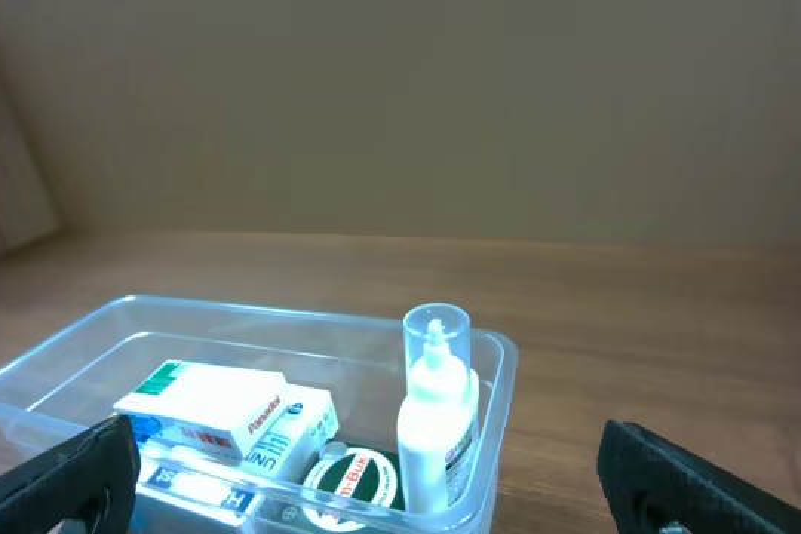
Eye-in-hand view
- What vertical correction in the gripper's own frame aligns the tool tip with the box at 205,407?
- 13.8 cm down
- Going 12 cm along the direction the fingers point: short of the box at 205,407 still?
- yes
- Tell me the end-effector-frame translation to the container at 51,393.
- 23.4 cm to the left, 15.1 cm down, 19.5 cm forward
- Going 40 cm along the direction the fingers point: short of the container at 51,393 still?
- no
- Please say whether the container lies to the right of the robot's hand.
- no
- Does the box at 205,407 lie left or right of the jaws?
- left
